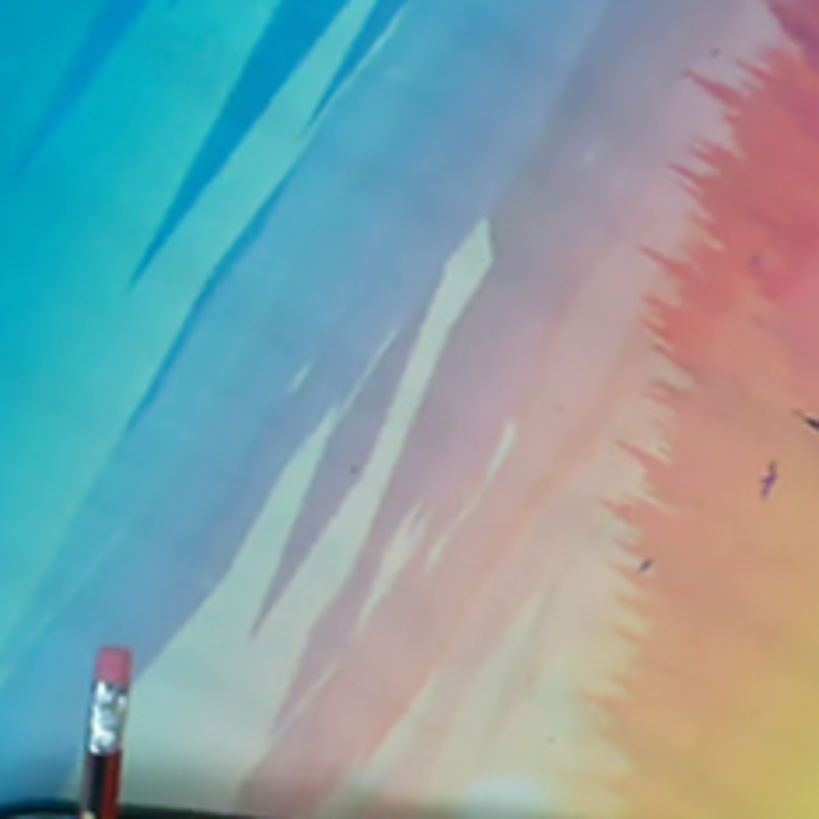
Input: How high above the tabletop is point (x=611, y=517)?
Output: 0.0 centimetres.
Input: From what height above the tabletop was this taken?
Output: 36.0 centimetres.
